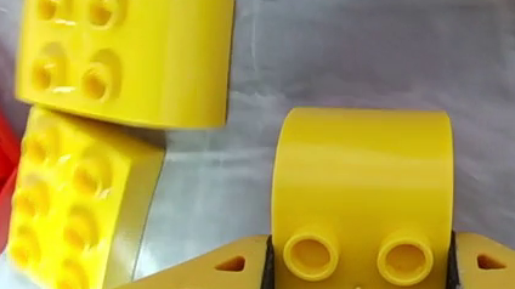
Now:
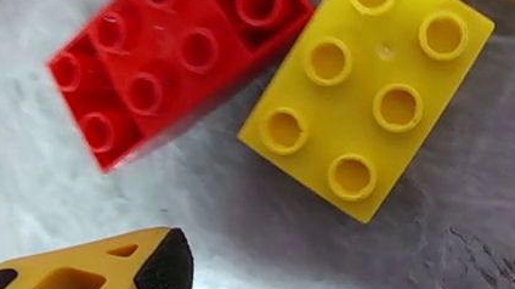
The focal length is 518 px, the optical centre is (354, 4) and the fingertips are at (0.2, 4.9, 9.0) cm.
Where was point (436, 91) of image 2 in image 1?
[98, 226]
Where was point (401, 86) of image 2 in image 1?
[70, 226]
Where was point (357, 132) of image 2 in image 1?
[60, 260]
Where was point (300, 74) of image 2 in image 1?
[17, 217]
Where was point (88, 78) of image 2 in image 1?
out of view
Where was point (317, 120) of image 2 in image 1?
[37, 250]
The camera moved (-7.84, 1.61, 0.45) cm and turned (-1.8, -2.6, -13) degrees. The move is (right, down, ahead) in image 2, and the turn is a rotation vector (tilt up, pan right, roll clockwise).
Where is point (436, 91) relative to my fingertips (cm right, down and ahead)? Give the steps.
Match in image 1: (98, 226)
Lens distortion: too large to triangulate
Estimated depth: about 9.7 cm
Right of the camera = (x - centre x) * depth / focal length = (436 - 354) * 9.7 / 518 = 1.5 cm
Down from the camera = (y - centre y) * depth / focal length = (91 - 4) * 9.7 / 518 = 1.6 cm
From the fingertips = (right, down, depth) - fingertips = (1.5, 1.6, 9.7) - (0.2, 4.9, 9.0) = (1.3, -3.3, 0.7) cm
Is that point where the fingertips would close? no
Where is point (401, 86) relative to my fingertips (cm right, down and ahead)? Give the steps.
Match in image 1: (70, 226)
Lens distortion: too large to triangulate
Estimated depth: about 9.6 cm
Right of the camera = (x - centre x) * depth / focal length = (401 - 354) * 9.6 / 518 = 0.9 cm
Down from the camera = (y - centre y) * depth / focal length = (86 - 4) * 9.6 / 518 = 1.5 cm
From the fingertips = (right, down, depth) - fingertips = (0.9, 1.5, 9.6) - (0.2, 4.9, 9.0) = (0.7, -3.4, 0.6) cm
Is that point where the fingertips would close? no
